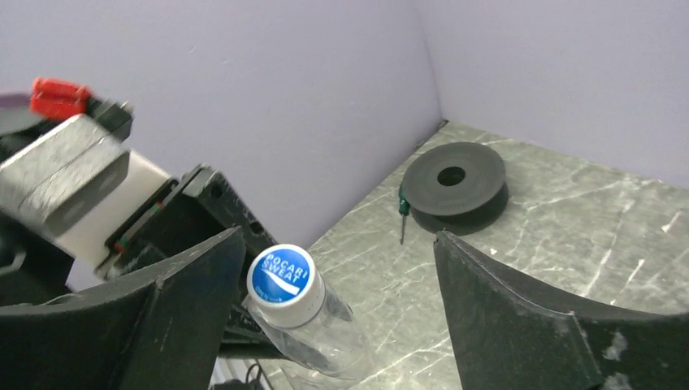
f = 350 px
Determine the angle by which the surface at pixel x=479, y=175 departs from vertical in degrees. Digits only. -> 89
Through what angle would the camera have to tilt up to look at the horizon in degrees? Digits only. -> 40
